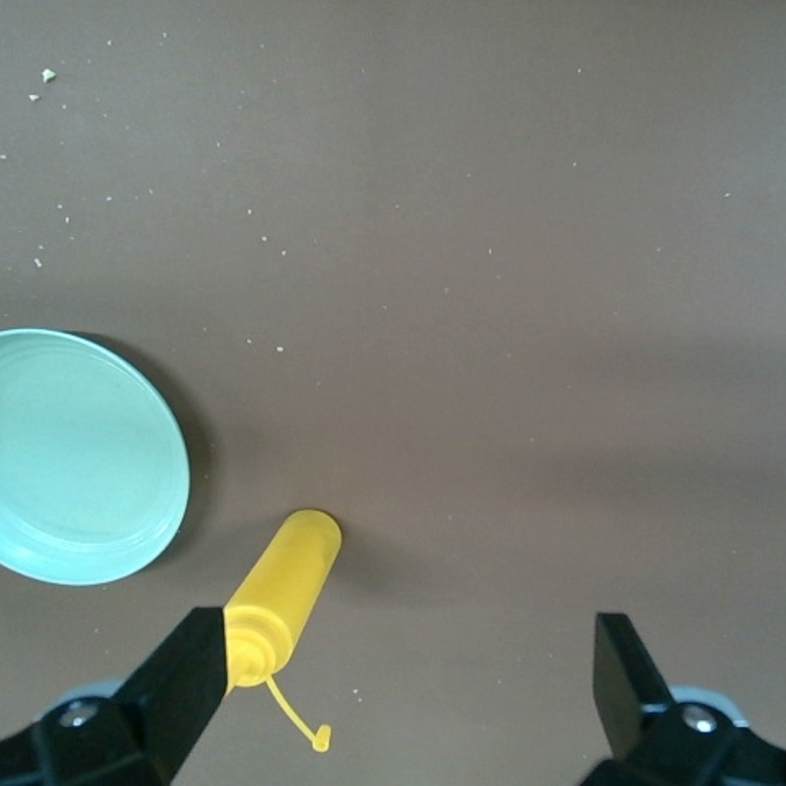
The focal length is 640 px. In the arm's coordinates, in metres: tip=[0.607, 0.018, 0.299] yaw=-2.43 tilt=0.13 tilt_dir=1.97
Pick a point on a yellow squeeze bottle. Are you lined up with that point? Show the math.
Yellow squeeze bottle: at (269, 606)
Going straight down, the gripper lands at: (454, 382)
Error right in the picture ≈ -0.105 m
Error up in the picture ≈ -0.108 m
Picture right, in the arm's axes = (cos(yaw), sin(yaw)) = (cos(-2.43), sin(-2.43)) = (-0.757, -0.653)
Picture up, in the arm's axes = (-sin(yaw), cos(yaw)) = (0.653, -0.757)
Move = error right * picture right + error up * picture up = -0.105 * (-0.757, -0.653) + (-0.108) * (0.653, -0.757) = (0.009, 0.150) m
Goal = tip + move = (0.607, 0.018) + (0.009, 0.150) = (0.616, 0.168) m
Distance to move = sqrt(0.009^2 + 0.150^2) = 0.150 m
Lined up (within 0.02 m)? 0.150 >= 0.02, so no
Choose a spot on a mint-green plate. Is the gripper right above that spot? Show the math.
Mint-green plate: at (58, 457)
Going straight down, the gripper lands at: (454, 382)
Error right in the picture ≈ -0.303 m
Error up in the picture ≈ -0.059 m
Picture right, in the arm's axes = (cos(yaw), sin(yaw)) = (cos(-2.43), sin(-2.43)) = (-0.757, -0.653)
Picture up, in the arm's axes = (-sin(yaw), cos(yaw)) = (0.653, -0.757)
Move = error right * picture right + error up * picture up = -0.303 * (-0.757, -0.653) + (-0.059) * (0.653, -0.757) = (0.191, 0.243) m
Goal = tip + move = (0.607, 0.018) + (0.191, 0.243) = (0.798, 0.261) m
Distance to move = sqrt(0.191^2 + 0.243^2) = 0.309 m
Lined up (within 0.02 m)? 0.309 >= 0.02, so no
